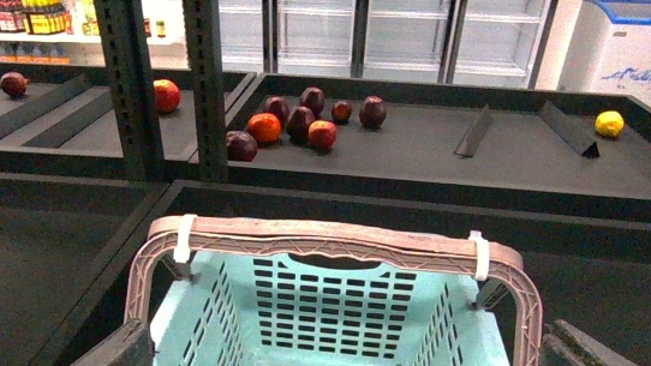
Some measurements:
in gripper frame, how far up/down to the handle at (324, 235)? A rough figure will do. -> Shift 10 cm down.
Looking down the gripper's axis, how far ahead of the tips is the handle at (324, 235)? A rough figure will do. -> Still 21 cm.
